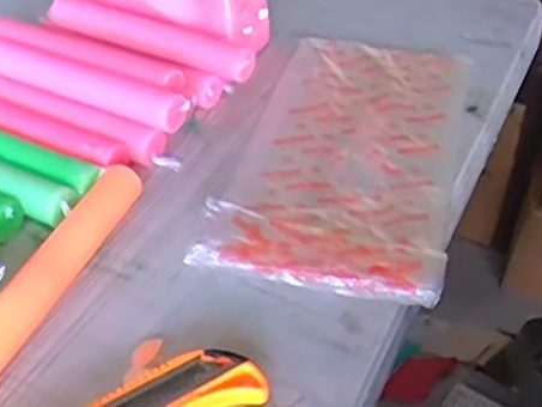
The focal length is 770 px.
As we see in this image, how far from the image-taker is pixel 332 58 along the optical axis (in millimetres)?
660

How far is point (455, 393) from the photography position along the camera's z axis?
27.31 inches

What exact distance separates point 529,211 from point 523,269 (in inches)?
6.44

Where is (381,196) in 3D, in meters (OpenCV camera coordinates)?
(0.076, -0.005, 0.531)

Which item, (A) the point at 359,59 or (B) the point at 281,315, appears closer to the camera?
(B) the point at 281,315

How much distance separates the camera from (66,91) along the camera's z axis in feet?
1.88

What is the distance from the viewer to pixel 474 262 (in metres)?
1.47

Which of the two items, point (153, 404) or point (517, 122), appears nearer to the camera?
point (153, 404)

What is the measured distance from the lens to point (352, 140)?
1.893ft

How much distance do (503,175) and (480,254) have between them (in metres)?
0.17

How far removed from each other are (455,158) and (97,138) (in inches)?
10.31

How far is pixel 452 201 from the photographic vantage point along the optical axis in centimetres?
54.1

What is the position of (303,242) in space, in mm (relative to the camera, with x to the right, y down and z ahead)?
(20, 25, 487)

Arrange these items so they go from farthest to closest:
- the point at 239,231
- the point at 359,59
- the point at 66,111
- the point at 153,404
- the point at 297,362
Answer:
the point at 359,59 → the point at 66,111 → the point at 239,231 → the point at 297,362 → the point at 153,404

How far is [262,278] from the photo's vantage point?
0.47 meters

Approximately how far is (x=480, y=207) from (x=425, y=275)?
1.08 meters

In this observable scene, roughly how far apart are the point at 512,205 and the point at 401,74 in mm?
830

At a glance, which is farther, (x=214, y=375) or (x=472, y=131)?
(x=472, y=131)

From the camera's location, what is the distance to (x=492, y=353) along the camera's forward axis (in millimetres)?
741

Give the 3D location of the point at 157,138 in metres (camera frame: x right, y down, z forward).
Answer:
(-0.082, -0.047, 0.552)

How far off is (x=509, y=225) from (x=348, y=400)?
110.1cm

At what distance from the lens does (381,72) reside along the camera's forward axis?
64.6 cm

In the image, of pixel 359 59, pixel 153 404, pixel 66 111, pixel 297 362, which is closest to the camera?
pixel 153 404
